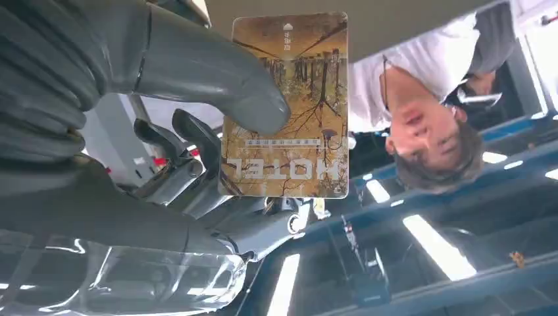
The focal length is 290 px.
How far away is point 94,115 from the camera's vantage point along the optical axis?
1249 millimetres

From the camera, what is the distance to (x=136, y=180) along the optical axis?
4.195 feet

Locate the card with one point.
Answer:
(308,112)

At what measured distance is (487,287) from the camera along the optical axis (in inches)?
85.97

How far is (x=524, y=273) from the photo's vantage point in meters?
2.15
